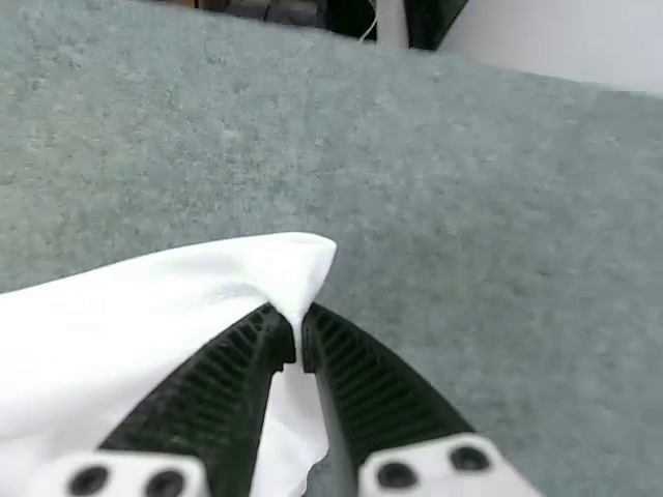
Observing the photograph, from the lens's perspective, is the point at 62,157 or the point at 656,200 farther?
the point at 656,200

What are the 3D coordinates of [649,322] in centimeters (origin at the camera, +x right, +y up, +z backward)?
(25.8, -6.4, -37.6)

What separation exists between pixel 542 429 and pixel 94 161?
0.380 metres

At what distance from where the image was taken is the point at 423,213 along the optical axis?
0.370 meters

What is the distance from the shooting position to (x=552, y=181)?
39.7 centimetres

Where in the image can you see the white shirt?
[207, 291]

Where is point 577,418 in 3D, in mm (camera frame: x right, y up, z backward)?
(186, -130, -348)

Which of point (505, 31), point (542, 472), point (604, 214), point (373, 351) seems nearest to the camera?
point (373, 351)

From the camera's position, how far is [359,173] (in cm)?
37.0

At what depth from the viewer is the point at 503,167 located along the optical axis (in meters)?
0.393

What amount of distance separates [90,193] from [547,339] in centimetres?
35.6

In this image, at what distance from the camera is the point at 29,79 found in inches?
13.86

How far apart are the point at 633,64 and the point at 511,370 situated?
0.415m

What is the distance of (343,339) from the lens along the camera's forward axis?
0.118m

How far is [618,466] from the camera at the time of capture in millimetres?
343

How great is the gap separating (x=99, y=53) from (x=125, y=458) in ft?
1.210

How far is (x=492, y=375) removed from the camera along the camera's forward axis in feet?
1.132

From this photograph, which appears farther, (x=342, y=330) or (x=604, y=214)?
(x=604, y=214)
